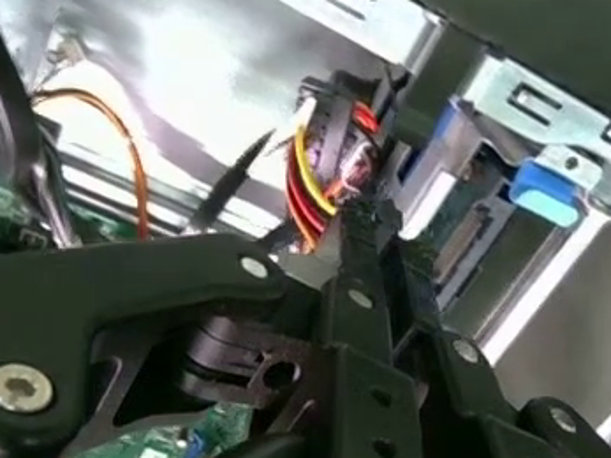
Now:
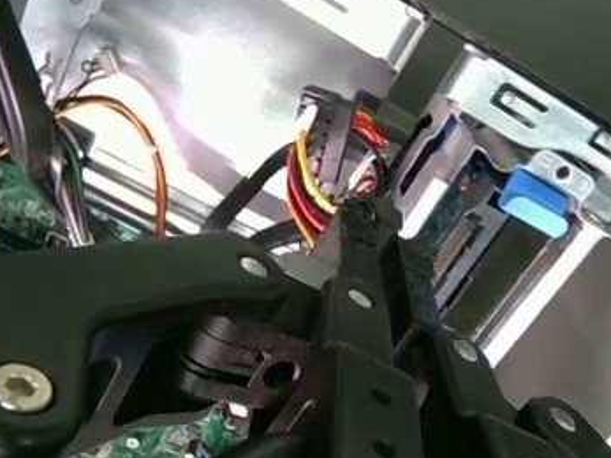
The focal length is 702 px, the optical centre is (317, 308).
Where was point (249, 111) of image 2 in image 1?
[222, 94]
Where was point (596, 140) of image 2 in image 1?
[607, 133]
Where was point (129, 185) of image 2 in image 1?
[101, 176]
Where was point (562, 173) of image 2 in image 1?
[571, 164]
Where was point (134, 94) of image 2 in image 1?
[103, 83]
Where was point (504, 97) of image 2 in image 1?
[520, 97]
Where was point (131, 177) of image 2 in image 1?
[102, 167]
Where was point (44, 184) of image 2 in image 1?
[27, 189]
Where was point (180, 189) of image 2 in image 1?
[154, 177]
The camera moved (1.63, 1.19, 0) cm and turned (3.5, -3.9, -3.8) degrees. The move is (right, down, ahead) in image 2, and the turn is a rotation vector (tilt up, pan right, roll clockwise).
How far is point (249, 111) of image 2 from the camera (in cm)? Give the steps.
In image 1: (222, 94)
Lens distortion: small
With the camera's turn undone = (222, 94) rotated by (-3.5, 3.9, 3.8) degrees = (284, 137)
Parallax in x = 284 - 249 = 35 px
Pixels from centre = 284 - 317 = -33 px
Depth = (focal length * move right - pixels from centre * move ahead) / parallax = (702 * 1.63 - (-33) * 0) / 35 = (1144.26 - 0) / 35 = 1144.26 / 35 = 32.7 cm
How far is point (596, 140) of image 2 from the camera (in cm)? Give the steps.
In image 1: (607, 133)
Lens distortion: small
With the camera's turn undone = (607, 133) rotated by (-3.5, 3.9, 3.8) degrees = (670, 195)
Parallax in x = 670 - 596 = 74 px
Pixels from centre = 670 - 317 = 353 px
Depth = (focal length * move right - pixels from centre * move ahead) / parallax = (702 * 1.63 - 353 * 0) / 74 = (1144.26 - 0) / 74 = 1144.26 / 74 = 15.5 cm
